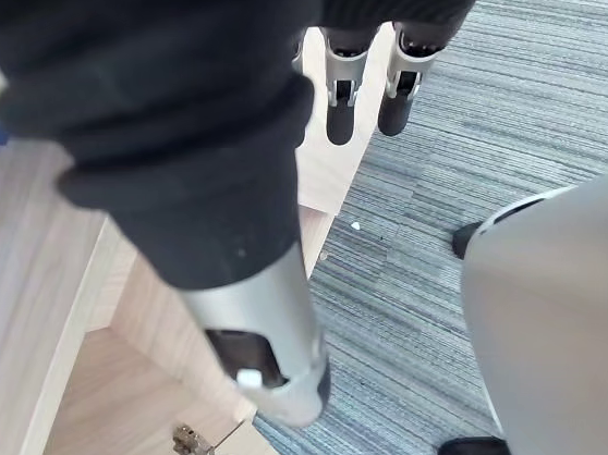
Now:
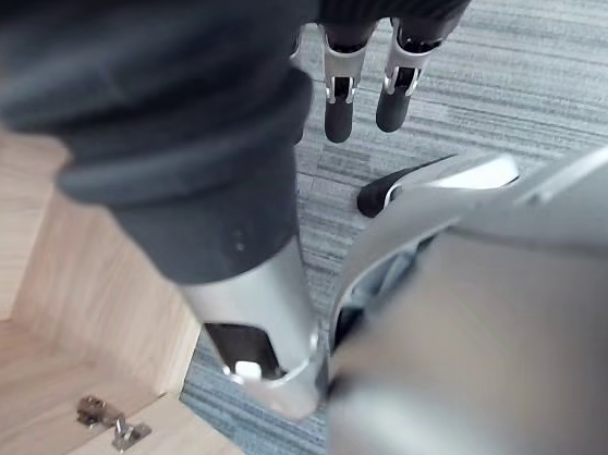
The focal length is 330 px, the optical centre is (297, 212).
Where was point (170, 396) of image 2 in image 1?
[247, 423]
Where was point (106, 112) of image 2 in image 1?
on the gripper
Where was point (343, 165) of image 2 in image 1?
[433, 216]
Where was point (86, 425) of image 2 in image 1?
out of view
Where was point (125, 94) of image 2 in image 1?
on the gripper
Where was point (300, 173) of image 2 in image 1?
[385, 219]
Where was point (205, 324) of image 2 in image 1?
on the gripper
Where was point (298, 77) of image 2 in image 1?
on the gripper
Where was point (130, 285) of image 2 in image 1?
hidden
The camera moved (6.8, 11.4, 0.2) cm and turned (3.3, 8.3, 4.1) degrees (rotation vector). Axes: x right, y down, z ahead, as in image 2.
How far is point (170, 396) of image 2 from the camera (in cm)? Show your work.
Match in image 1: (247, 423)
Lens distortion: small
Without the rotation = (247, 423) rotated by (-3.3, -8.3, -4.1) degrees = (211, 463)
Parallax in y = 463 - 396 = 67 px
Pixels from centre = 463 - 212 = 251 px
Depth = (focal length * move down - pixels from centre * move ahead) / parallax = (330 * 11.4 - 251 * 0.2) / 67 = (3762 - 50.2) / 67 = 3711.8 / 67 = 55.4 cm
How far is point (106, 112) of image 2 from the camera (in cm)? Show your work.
Match in image 1: it moves with the camera, so can't triangulate
Depth ≈ 4.4 cm
